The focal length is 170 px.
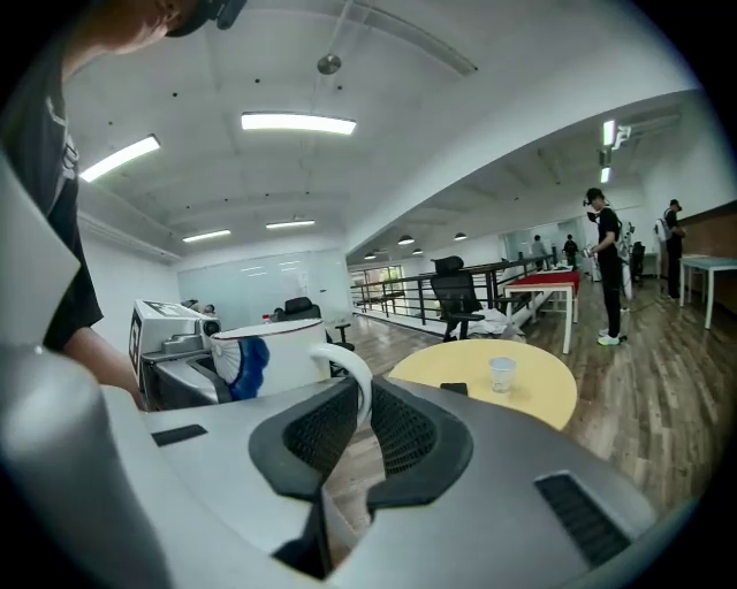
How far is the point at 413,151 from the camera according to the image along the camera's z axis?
2.345 metres

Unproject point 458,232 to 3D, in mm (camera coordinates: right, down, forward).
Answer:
(3322, -2034, 5613)

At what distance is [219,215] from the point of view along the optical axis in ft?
12.240

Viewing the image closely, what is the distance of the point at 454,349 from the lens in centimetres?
68.8

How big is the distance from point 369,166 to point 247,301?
4881mm

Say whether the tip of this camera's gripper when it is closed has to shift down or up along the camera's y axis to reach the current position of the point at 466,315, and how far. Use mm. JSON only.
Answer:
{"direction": "down", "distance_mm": 121}

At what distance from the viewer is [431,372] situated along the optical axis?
561 millimetres

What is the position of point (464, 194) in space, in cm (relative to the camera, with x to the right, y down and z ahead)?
(282.1, -271.3, 421.3)

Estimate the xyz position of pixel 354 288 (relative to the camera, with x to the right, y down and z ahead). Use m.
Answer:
(-0.390, -0.054, 5.722)

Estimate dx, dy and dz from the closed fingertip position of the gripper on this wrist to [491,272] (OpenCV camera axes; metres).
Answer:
(1.518, -0.267, 1.720)

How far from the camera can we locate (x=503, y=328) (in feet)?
3.353

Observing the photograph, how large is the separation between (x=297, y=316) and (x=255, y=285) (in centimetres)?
362.5

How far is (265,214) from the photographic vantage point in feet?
14.846

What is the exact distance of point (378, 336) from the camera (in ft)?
11.116

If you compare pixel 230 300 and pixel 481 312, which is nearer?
pixel 481 312

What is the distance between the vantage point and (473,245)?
589.7 cm

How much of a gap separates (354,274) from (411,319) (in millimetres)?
3066

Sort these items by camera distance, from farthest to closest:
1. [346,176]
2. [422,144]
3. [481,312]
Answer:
[346,176] > [422,144] > [481,312]

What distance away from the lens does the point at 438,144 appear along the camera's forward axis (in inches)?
76.07

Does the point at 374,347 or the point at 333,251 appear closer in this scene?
the point at 374,347

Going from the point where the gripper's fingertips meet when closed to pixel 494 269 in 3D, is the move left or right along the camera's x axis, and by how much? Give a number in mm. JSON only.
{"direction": "right", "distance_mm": 1570}

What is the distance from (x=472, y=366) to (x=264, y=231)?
5896mm

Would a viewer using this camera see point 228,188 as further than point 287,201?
No

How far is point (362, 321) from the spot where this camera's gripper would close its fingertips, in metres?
4.826

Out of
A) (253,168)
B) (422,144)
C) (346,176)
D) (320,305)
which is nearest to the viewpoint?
(422,144)

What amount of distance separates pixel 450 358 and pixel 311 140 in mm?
3732

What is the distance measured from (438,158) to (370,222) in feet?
7.355
